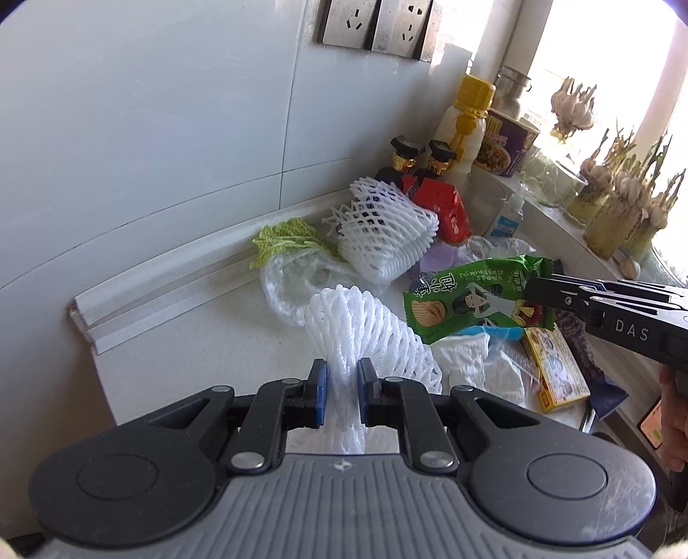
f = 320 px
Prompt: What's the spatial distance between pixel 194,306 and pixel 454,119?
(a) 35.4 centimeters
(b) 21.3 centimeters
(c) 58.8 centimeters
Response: (a)

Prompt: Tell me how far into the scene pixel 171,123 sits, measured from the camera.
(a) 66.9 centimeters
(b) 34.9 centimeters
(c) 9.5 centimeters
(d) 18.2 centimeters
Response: (d)

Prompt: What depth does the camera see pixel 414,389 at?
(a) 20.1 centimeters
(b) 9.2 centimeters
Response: (b)

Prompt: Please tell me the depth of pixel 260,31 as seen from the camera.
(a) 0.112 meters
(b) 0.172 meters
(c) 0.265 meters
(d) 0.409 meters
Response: (b)

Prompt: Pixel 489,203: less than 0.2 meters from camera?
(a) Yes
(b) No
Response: (b)

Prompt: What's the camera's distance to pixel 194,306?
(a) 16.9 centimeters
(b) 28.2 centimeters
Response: (b)

